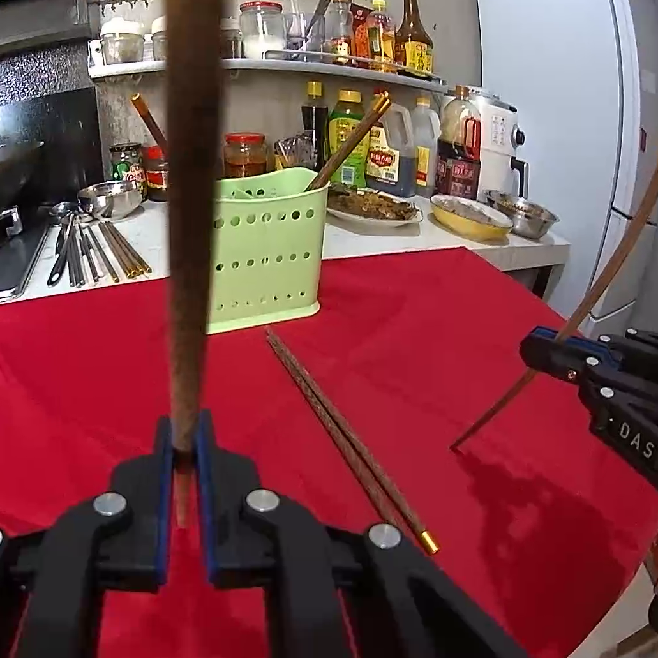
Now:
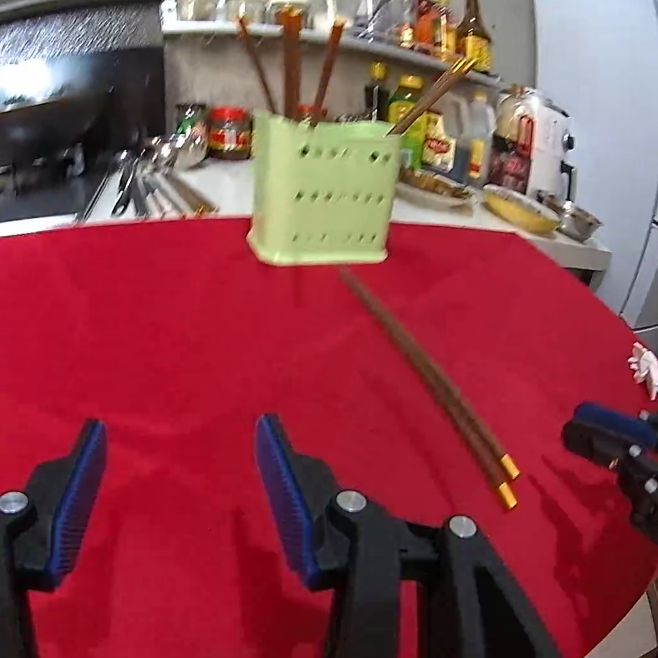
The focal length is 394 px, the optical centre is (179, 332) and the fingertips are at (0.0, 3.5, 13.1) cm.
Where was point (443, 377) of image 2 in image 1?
[365, 456]
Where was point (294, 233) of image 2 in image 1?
[219, 303]
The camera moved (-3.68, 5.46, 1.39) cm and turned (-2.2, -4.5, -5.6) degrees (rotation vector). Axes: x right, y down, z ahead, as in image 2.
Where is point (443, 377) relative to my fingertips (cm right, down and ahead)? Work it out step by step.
In image 1: (365, 456)
Lens distortion: too large to triangulate
Estimated depth ≈ 21.7 cm
Right of the camera ≈ 17.5 cm
Down from the camera ≈ 3.0 cm
From the fingertips = (right, down, depth) - fingertips = (17.5, 3.0, 21.7) - (0.0, 3.5, 13.1) = (17.5, -0.5, 8.6) cm
Is that point where the fingertips would close? no
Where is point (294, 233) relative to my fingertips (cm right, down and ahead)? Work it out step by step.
In image 1: (219, 303)
Lens distortion: too large to triangulate
Estimated depth ≈ 34.4 cm
Right of the camera ≈ 10.6 cm
Down from the camera ≈ -9.1 cm
From the fingertips = (right, down, depth) - fingertips = (10.6, -9.1, 34.4) - (0.0, 3.5, 13.1) = (10.6, -12.6, 21.3) cm
Is that point where the fingertips would close? no
